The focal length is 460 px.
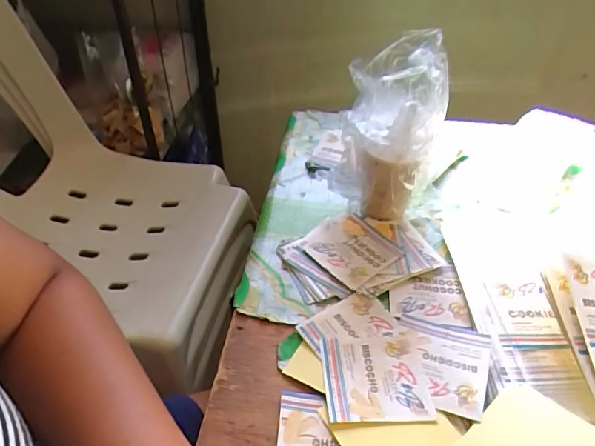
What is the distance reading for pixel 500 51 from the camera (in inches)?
32.45

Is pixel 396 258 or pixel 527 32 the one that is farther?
pixel 527 32

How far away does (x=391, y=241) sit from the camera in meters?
0.432

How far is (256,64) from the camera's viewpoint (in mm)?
886

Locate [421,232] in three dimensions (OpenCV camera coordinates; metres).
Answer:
(0.124, 0.009, 0.457)

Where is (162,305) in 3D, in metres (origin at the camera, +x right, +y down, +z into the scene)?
(-0.151, 0.093, 0.513)

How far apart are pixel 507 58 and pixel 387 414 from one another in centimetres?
75.1

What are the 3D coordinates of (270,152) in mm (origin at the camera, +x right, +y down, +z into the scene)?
(-72, -185, 1209)

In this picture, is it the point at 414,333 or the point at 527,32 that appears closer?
the point at 414,333

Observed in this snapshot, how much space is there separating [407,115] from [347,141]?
62mm

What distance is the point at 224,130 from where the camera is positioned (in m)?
1.224

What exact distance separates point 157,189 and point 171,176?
0.029m

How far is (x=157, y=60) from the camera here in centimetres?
78.0

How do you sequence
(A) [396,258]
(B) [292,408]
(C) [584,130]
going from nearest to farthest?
(B) [292,408] < (A) [396,258] < (C) [584,130]

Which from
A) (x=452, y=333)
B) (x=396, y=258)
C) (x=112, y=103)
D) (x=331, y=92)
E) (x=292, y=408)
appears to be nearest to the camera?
(x=292, y=408)

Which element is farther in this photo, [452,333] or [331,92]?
[331,92]

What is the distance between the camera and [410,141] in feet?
1.232

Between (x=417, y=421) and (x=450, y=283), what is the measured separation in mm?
140

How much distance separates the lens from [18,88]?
653 mm

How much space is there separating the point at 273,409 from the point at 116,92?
2.027 ft

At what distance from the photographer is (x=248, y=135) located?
118.1cm

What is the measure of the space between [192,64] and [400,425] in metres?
0.816

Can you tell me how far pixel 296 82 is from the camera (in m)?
0.912
